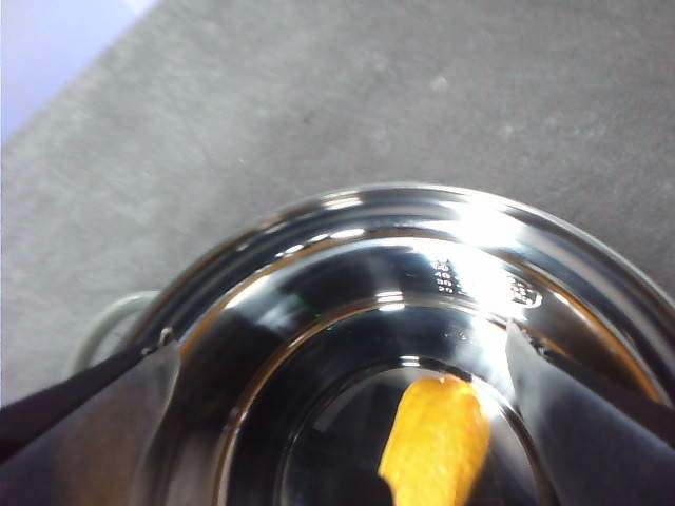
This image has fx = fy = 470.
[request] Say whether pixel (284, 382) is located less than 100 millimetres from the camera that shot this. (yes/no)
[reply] no
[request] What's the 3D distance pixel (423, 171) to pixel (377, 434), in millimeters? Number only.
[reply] 205
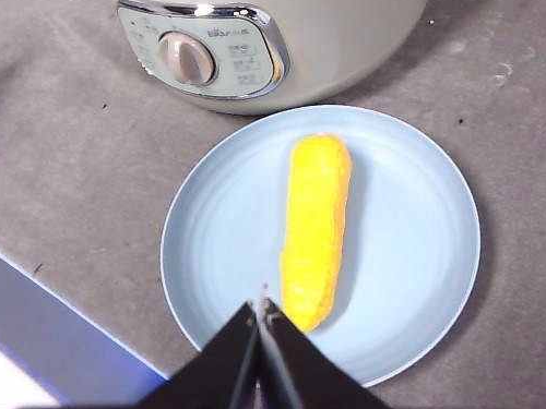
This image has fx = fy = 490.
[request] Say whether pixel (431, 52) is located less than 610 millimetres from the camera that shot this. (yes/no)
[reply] yes
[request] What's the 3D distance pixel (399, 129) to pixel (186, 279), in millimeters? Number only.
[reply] 176
